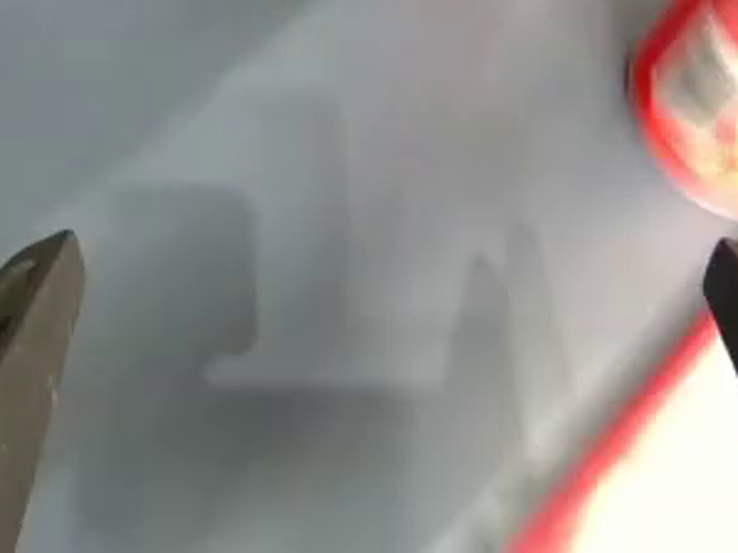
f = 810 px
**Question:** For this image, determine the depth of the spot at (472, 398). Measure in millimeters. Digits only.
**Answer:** 207

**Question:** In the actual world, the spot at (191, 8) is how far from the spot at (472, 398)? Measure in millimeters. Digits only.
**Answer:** 140

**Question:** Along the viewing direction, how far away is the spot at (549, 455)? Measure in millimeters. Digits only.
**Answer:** 204

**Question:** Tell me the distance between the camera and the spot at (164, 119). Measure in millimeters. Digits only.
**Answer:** 228

